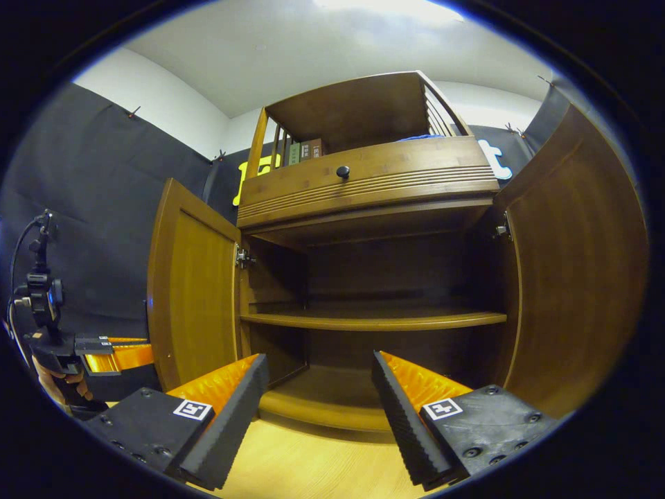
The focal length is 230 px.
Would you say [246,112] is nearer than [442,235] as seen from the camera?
No

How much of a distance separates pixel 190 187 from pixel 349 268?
3.165 ft

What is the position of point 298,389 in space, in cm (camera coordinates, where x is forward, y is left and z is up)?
(53.1, 9.5, -46.8)

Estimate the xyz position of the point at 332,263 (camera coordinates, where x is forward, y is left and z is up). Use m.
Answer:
(0.710, -0.001, -0.052)

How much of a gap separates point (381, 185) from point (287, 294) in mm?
425

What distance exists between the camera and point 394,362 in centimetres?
12.3

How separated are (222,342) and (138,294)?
592 millimetres

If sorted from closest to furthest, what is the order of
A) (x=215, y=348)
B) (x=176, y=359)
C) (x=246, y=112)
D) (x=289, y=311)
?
(x=176, y=359) < (x=215, y=348) < (x=289, y=311) < (x=246, y=112)

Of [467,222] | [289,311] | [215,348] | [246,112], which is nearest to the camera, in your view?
[215,348]

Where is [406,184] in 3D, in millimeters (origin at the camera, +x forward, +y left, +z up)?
(359, -131, 128)

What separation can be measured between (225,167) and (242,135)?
702 mm

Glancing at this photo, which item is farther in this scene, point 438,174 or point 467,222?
point 467,222

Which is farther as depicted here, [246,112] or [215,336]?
[246,112]

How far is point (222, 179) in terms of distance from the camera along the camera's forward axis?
1092 mm

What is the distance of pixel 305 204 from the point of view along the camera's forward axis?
42.6 cm

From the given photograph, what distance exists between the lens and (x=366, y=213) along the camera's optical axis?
389 mm

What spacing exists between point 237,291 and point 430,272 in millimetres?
523

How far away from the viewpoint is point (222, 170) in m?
1.110

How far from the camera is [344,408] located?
42.1cm

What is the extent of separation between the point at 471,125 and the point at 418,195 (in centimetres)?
105.1

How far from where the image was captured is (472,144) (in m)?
0.325

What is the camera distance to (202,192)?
1.067 metres

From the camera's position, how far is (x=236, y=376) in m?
0.102
